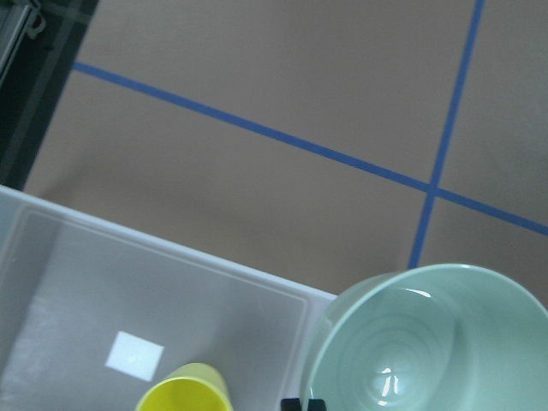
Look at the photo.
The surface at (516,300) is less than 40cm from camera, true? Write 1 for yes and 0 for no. 1
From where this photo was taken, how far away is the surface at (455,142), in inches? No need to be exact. about 17in
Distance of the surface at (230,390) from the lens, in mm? about 386mm
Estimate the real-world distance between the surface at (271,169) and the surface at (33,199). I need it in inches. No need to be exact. about 9in
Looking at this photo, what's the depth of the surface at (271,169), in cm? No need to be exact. about 42cm
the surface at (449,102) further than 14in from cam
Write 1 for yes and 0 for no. 1
